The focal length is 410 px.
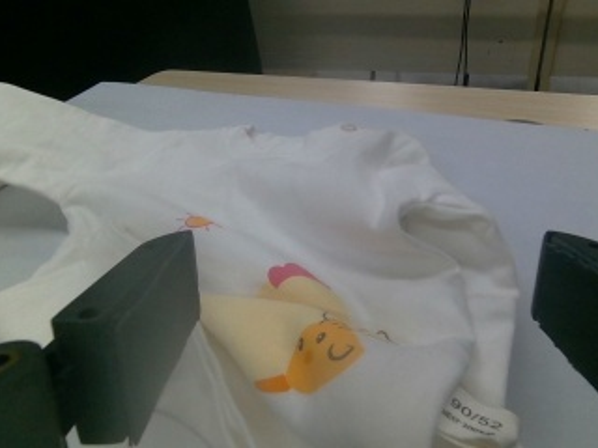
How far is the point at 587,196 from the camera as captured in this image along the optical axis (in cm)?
22.9

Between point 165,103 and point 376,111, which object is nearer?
point 376,111

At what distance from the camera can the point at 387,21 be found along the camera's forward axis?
1.34 meters

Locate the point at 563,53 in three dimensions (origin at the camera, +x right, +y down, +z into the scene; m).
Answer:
(0.801, -0.519, 1.165)

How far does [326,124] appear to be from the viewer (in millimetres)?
360

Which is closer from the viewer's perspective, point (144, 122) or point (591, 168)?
point (591, 168)

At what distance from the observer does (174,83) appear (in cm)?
59.5

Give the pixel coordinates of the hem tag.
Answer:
(479, 415)

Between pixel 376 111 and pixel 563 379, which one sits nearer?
pixel 563 379

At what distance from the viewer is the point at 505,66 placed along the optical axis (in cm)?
125.7

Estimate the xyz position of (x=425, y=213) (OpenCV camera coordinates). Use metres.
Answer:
(0.060, -0.005, 0.190)

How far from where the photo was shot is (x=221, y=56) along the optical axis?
119.2 centimetres

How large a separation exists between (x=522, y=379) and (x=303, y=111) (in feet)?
0.99

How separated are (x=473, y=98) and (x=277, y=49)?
1.36 m

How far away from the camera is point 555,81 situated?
122.1 centimetres

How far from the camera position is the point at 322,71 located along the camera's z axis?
158.1cm

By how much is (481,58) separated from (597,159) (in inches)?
47.39

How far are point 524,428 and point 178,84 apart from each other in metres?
0.57
